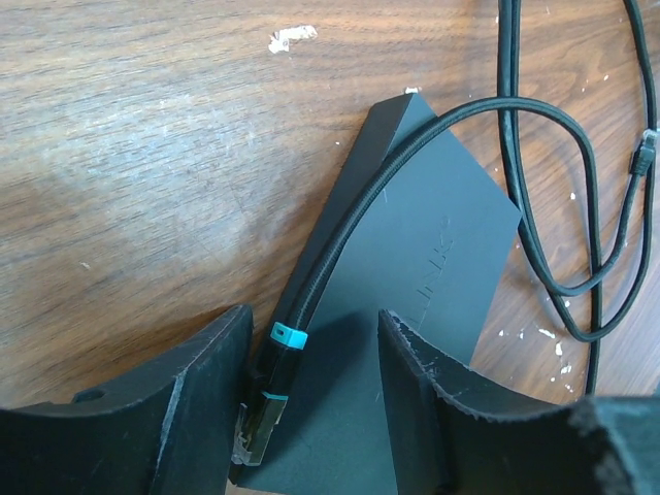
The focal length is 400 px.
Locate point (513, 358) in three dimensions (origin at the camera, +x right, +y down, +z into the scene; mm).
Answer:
(119, 73, 271)

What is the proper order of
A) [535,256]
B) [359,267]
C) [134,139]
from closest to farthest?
[134,139] < [359,267] < [535,256]

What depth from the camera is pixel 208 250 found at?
14.3 cm

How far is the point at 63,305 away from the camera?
0.118 m

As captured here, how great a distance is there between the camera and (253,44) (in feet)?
0.481

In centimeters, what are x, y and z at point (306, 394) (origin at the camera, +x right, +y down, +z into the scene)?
(-1.0, 5.0, 13.9)

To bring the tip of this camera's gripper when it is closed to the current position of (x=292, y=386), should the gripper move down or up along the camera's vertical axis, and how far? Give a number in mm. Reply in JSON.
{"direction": "down", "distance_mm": 20}

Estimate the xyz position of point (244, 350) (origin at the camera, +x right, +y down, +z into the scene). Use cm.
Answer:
(-3.0, 3.3, 13.2)

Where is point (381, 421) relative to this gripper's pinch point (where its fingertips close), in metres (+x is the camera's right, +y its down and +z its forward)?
(0.026, 0.043, 0.011)

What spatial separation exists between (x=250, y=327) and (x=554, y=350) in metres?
0.262

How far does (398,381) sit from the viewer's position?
0.100 m

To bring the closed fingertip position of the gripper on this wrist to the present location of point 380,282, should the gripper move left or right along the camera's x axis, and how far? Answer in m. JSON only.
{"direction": "right", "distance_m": 0.025}

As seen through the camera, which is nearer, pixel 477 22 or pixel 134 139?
pixel 134 139

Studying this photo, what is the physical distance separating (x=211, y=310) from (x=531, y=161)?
8.95 inches

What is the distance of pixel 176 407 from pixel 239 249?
8.1 centimetres

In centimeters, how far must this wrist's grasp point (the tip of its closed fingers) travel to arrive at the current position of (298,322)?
1.9

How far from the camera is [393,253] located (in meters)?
0.158

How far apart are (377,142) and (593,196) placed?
23.2 cm

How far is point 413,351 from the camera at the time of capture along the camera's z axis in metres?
0.100

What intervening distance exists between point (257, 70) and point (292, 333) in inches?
3.80

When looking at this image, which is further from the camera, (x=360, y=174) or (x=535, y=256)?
(x=535, y=256)

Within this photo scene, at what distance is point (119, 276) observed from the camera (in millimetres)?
126

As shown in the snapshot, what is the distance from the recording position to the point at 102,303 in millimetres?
124

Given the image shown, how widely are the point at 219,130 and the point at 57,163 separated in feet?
0.166

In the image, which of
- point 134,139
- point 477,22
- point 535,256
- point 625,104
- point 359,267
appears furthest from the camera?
point 625,104

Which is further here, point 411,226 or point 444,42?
point 444,42

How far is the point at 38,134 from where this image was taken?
0.112m
